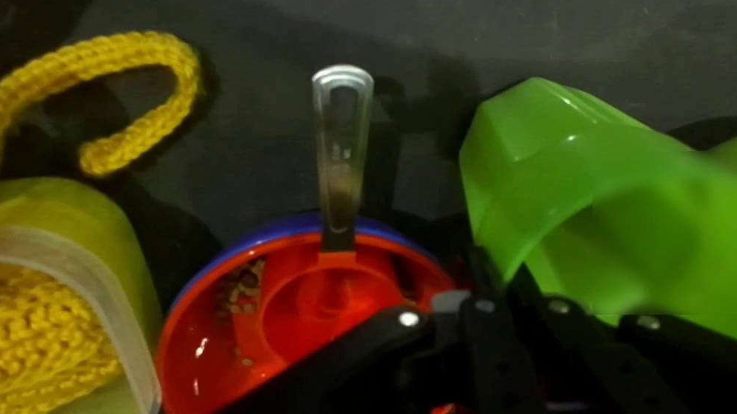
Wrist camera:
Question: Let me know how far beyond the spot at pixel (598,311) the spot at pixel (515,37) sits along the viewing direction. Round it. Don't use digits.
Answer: Five centimetres.

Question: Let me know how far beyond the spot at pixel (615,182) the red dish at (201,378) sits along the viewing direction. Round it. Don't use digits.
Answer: Thirteen centimetres.

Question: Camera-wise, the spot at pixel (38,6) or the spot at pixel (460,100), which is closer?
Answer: The spot at pixel (38,6).

